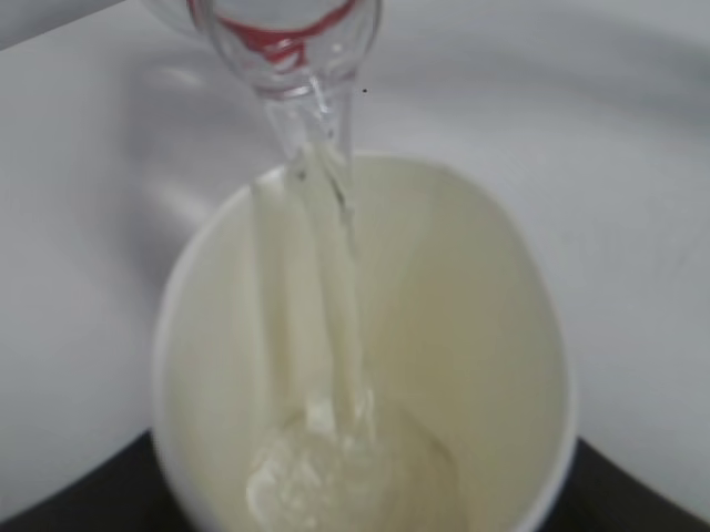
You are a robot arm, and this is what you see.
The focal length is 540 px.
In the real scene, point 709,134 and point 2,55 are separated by 422 mm, point to point.
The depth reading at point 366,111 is 310 mm.
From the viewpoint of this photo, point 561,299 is 219 mm away.
